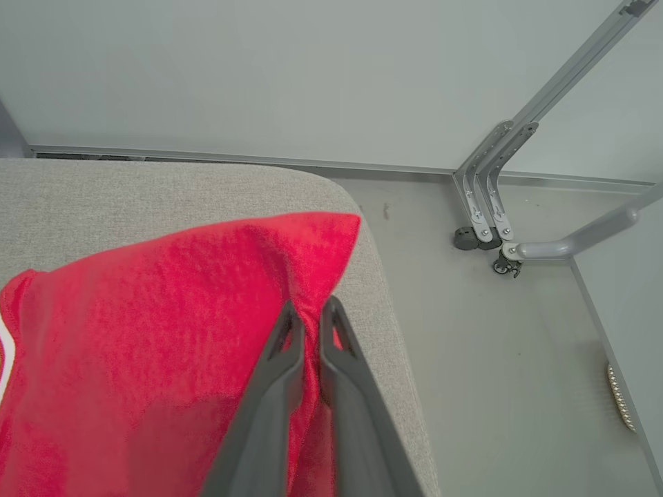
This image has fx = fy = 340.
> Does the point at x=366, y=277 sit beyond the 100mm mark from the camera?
yep
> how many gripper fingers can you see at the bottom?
there are two gripper fingers.
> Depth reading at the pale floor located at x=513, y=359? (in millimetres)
761mm
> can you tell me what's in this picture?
a gripper is pinching a piece of red fabric over a speckled grey surface, with a pale floor, light grey panels and a metal stand on casters nearby.
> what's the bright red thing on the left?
it's a piece of soft red fabric, with a bit of white trim at its edge.
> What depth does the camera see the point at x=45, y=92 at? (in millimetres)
507mm
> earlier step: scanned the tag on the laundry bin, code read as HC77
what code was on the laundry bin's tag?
it was HC77
